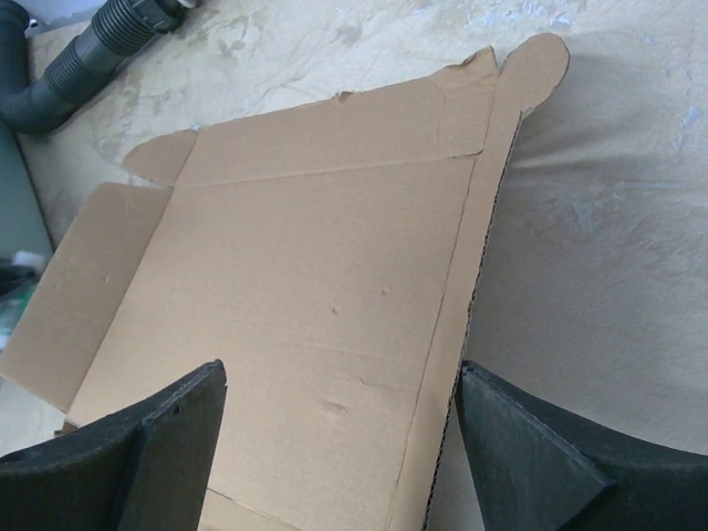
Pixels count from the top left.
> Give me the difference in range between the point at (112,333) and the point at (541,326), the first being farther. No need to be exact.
12 centimeters.
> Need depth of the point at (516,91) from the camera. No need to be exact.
23 centimeters.
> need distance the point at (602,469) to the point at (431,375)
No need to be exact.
12 centimeters.
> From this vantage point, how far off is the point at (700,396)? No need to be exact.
18 centimeters.
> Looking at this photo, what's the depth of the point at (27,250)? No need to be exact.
47 centimeters.
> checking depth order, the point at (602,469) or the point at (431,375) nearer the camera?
The point at (602,469).
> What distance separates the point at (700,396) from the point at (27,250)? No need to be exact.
54 centimeters.
